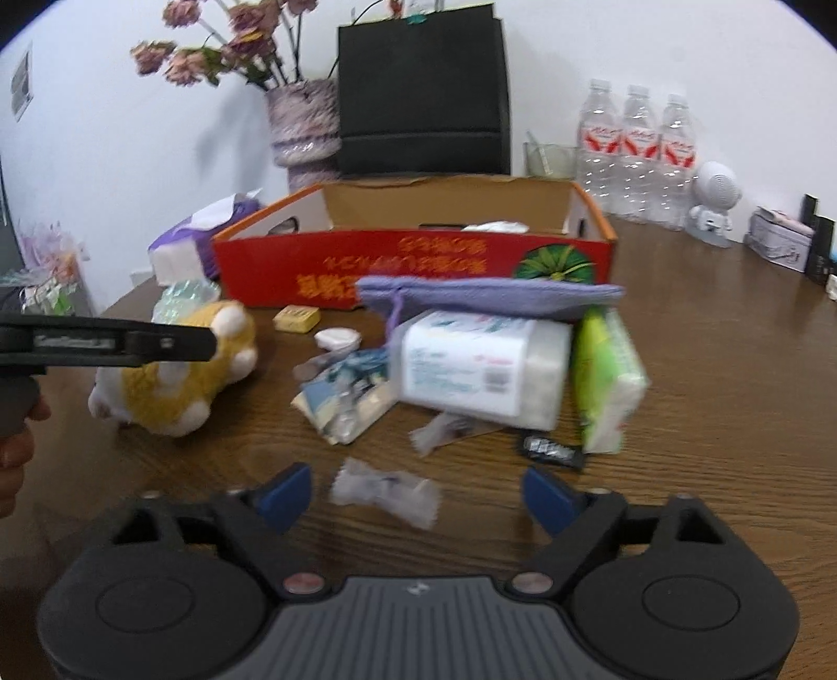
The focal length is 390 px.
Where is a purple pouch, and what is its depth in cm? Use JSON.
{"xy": [486, 295], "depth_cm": 19.2}
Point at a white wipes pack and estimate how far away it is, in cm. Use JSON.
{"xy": [481, 366], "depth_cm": 16.8}
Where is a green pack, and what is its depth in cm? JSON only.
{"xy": [607, 376], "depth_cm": 15.6}
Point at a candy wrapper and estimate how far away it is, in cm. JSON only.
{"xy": [384, 488], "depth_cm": 16.7}
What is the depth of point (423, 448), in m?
0.188
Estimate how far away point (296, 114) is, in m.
0.493
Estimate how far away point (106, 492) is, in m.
0.173
